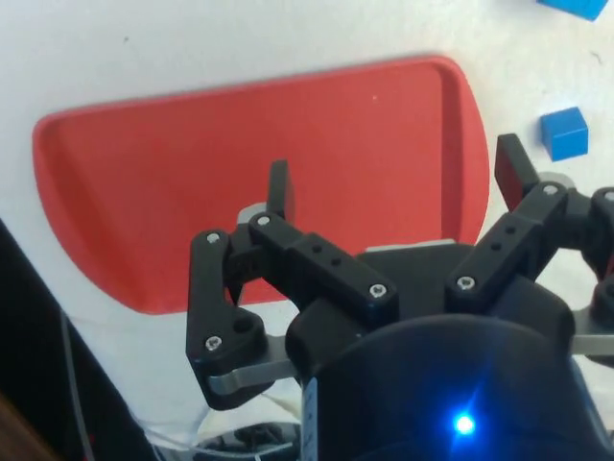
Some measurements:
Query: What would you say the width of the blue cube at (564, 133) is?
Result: about 3.7 cm
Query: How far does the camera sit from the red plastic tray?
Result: about 51.4 cm
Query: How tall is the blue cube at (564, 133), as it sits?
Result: about 2.9 cm
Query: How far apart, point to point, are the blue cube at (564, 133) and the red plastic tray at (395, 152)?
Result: about 13.5 cm
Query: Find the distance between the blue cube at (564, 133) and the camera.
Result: about 47.2 cm
